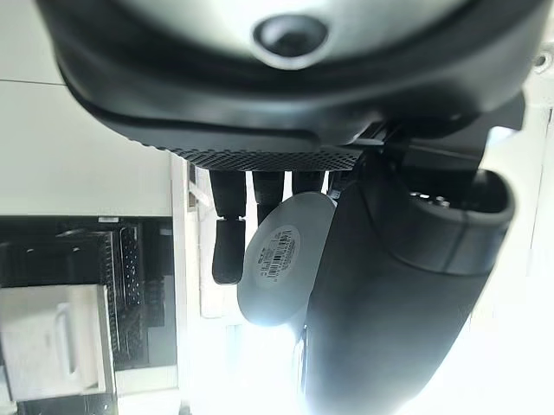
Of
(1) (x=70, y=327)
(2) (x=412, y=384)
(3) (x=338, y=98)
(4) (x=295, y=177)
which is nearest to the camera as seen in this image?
(3) (x=338, y=98)

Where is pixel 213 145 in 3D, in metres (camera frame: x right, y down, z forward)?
(-0.019, -0.018, 0.066)

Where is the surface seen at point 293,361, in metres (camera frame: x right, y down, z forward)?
(0.002, 0.051, 0.094)

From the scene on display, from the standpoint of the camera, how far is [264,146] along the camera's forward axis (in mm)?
66

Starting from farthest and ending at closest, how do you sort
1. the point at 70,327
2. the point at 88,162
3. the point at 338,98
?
the point at 88,162, the point at 70,327, the point at 338,98

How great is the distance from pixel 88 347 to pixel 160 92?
0.835 metres

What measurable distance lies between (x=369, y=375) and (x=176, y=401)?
123.6cm

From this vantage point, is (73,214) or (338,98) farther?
(73,214)

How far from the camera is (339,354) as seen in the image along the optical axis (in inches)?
2.76

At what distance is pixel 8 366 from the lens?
608mm

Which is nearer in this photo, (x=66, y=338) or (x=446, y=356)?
(x=446, y=356)

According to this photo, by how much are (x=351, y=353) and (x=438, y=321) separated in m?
0.023

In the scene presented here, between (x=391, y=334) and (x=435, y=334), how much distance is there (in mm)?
10

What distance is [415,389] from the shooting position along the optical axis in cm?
7.1

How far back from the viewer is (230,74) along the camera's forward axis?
4.5 cm

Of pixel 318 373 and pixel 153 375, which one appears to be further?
pixel 153 375

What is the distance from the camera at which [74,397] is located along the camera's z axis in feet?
2.174

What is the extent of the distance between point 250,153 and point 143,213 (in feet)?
3.061

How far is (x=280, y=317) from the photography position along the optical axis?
0.106 metres

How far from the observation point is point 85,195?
33.30 inches

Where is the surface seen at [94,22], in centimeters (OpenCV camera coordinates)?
(-2.8, -2.9, 3.8)

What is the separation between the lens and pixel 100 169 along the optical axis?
2.772 feet

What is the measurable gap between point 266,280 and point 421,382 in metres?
0.069
